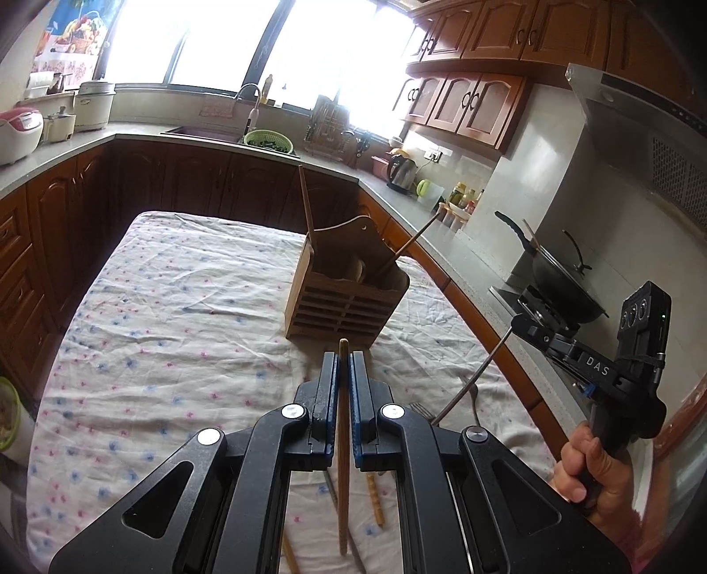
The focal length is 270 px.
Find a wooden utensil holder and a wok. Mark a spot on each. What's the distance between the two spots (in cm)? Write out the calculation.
Wooden utensil holder: at (349, 291), depth ≈ 36.0 cm
Wok: at (561, 273), depth ≈ 57.0 cm
Offset across the image ≈ 60.4 cm
Depth offset = 57.0 - 36.0 = 21.0 cm
Distance = √(offset across the image² + depth offset²) = √(60.4² + 21.0²) = 63.9 cm
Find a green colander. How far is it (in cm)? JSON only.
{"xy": [268, 140], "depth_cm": 146.6}
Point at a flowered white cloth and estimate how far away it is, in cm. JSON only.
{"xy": [176, 330], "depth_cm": 31.6}
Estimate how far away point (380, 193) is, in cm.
131.4
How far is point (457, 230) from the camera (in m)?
1.24
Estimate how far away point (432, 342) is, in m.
0.51
